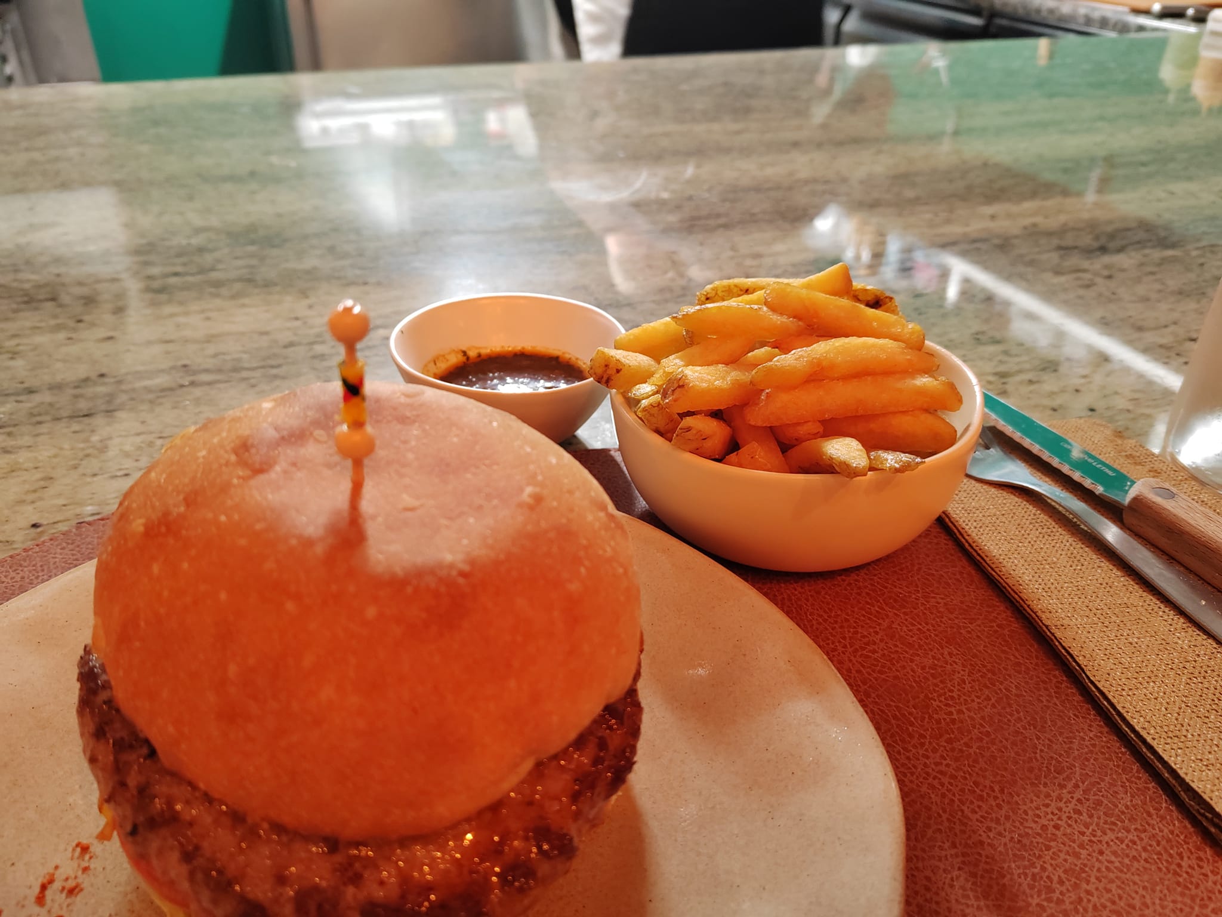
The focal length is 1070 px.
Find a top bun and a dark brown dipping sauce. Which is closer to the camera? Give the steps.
Top bun: pixel (366, 610), depth: about 22.3 cm
Dark brown dipping sauce: pixel (516, 372), depth: about 40.9 cm
Comparison: 22.3 < 40.9
Closer: top bun
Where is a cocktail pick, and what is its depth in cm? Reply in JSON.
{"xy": [353, 388], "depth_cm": 22.4}
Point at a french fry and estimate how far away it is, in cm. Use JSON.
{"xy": [852, 397], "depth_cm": 30.3}
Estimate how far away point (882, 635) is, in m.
0.316
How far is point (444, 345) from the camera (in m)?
0.416
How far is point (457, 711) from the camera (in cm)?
22.5
